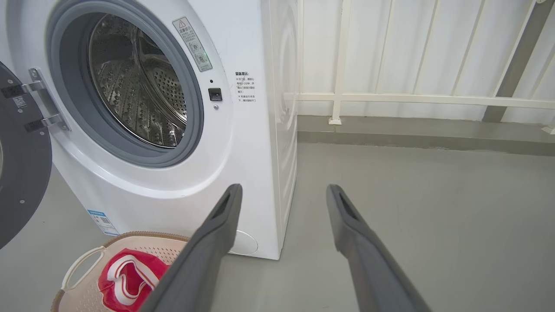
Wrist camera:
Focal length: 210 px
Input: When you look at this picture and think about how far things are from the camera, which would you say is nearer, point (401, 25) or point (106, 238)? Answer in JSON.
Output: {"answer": "point (106, 238)"}
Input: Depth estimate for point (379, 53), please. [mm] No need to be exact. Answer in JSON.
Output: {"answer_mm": 1024}
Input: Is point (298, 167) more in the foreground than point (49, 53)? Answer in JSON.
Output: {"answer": false}
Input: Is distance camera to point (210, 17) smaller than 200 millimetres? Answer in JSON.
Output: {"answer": false}
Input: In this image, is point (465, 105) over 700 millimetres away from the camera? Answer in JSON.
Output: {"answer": true}
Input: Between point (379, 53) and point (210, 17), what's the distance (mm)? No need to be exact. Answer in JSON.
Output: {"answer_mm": 997}
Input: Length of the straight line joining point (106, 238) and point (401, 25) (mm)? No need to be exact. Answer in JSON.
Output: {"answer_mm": 1453}
